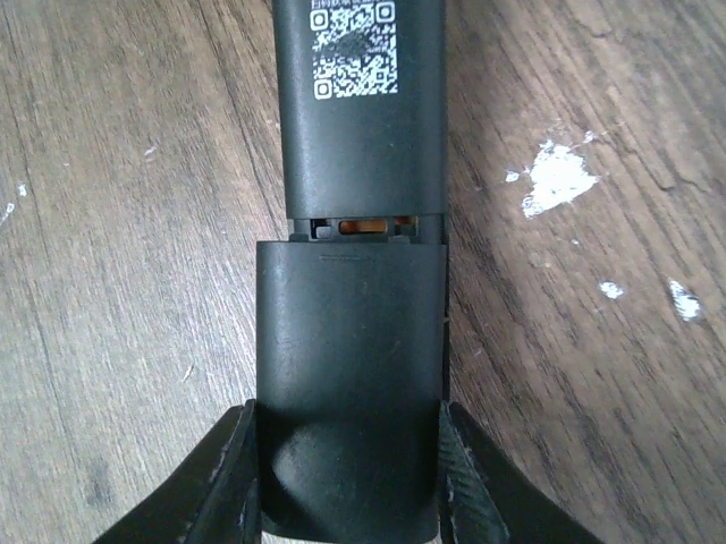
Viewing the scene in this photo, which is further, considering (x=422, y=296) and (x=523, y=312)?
(x=523, y=312)

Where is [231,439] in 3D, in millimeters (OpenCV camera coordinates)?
(-22, 28, 75)

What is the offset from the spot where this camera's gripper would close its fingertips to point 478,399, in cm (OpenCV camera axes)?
(3.0, 0.0, 2.3)

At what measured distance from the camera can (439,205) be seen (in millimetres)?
98

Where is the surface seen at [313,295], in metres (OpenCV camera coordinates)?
(-0.009, 0.005, 0.086)

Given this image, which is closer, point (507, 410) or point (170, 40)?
point (507, 410)

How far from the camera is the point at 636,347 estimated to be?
0.360 ft

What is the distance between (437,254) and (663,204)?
0.067 metres

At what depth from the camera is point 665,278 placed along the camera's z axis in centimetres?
10.9

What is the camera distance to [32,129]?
0.165 m

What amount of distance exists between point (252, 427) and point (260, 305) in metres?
0.024

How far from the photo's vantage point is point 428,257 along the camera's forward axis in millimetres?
87

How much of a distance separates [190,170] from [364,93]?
0.255 feet

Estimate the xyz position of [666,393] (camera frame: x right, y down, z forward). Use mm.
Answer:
(75, 30, 107)

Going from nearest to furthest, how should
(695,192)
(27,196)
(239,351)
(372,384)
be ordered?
1. (372,384)
2. (695,192)
3. (239,351)
4. (27,196)

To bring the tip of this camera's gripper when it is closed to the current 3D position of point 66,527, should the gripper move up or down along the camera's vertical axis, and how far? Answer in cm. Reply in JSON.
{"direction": "down", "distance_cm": 5.1}

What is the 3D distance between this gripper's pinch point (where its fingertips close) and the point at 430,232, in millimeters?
45

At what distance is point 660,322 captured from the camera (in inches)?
4.28

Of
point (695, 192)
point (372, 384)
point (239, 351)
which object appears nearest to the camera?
point (372, 384)

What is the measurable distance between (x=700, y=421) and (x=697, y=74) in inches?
3.40

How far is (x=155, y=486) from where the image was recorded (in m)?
0.139

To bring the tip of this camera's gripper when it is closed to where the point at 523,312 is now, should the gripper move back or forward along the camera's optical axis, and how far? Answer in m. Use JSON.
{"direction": "forward", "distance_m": 0.022}

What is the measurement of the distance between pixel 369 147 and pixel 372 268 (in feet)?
0.091

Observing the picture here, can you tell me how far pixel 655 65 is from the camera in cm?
11.4

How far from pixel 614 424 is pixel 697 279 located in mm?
41

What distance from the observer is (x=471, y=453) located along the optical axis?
69mm

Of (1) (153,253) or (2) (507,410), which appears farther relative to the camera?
(1) (153,253)
